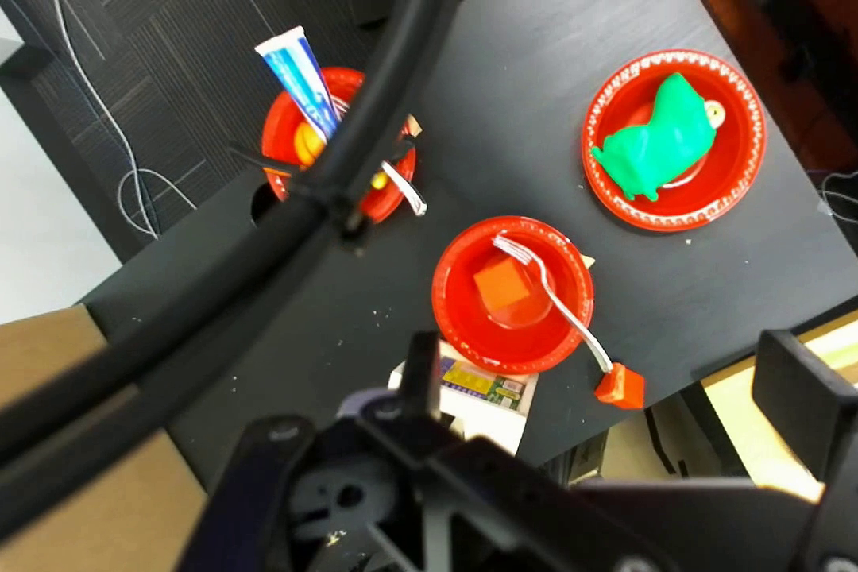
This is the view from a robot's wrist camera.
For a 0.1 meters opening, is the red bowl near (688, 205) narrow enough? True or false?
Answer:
False
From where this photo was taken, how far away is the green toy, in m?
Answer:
0.580 meters
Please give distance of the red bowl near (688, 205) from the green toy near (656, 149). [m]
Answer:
0.076 meters
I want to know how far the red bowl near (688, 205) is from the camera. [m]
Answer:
0.616 meters
